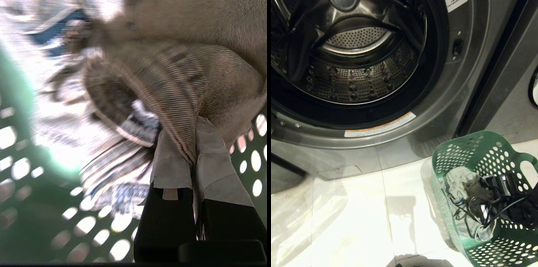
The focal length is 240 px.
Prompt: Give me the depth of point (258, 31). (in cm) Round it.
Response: 15 centimeters

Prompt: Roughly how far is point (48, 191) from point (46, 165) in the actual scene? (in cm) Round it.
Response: 3 centimeters

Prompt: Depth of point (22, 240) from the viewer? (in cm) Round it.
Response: 23 centimeters

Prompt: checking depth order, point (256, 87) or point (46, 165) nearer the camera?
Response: Point (256, 87)

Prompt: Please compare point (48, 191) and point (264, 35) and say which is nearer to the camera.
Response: Point (264, 35)

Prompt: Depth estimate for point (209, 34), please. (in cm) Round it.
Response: 16 centimeters

